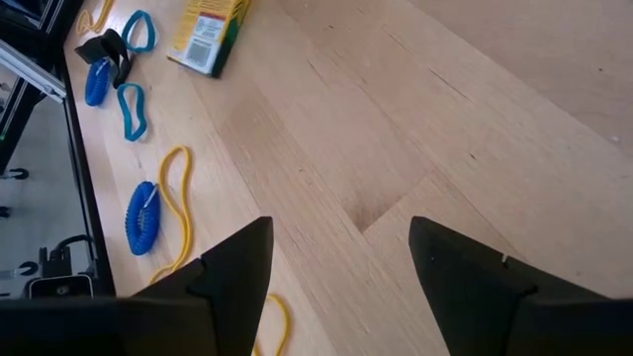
- Does the yellow-green Crayola crayon box at x=212, y=20 come after or before the image centre in a left-to-right scan?
- before
- Pulling the blue loop clip at x=139, y=15 toward the side edge of the photo it's farthest from: left or right?
- right
